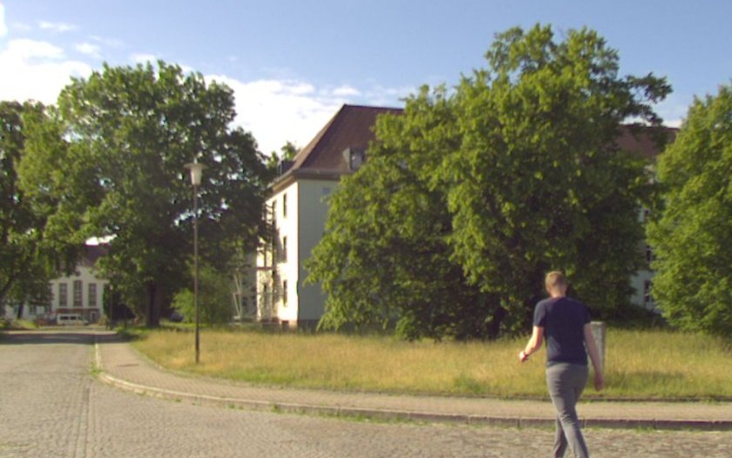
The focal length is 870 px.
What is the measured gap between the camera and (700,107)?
143ft

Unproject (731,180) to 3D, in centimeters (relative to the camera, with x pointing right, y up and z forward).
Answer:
(1652, 208, 3980)

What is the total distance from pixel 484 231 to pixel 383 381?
12892 mm

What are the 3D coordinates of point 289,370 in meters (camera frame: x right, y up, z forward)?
(-1.56, -2.83, 17.56)

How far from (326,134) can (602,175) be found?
45.9 m

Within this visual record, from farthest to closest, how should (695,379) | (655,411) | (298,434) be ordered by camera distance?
(695,379) > (655,411) > (298,434)

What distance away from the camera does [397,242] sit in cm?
3203

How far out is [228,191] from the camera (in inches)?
2201

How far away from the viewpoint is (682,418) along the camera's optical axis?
38.7 ft

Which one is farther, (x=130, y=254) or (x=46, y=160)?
(x=46, y=160)

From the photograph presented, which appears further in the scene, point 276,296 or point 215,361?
point 276,296

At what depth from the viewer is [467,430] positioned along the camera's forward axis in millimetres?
11110

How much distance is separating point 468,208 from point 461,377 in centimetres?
1418

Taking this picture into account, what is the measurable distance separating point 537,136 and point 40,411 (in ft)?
65.4

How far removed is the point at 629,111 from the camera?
36521 mm

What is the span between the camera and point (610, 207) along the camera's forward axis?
3228cm

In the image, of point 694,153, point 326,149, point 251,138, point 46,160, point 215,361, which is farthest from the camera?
point 326,149

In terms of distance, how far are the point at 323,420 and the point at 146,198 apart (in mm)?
42616

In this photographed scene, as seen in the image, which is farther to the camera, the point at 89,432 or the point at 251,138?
the point at 251,138

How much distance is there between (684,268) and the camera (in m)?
41.8

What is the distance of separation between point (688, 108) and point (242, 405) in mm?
34936

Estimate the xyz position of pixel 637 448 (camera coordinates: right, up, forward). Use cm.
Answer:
(292, -229, 922)

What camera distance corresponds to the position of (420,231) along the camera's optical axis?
34708 mm
